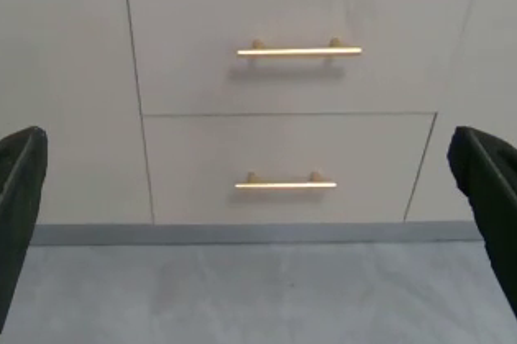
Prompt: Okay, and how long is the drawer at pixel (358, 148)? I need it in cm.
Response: 39.6

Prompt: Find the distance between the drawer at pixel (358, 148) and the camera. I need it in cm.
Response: 77.2

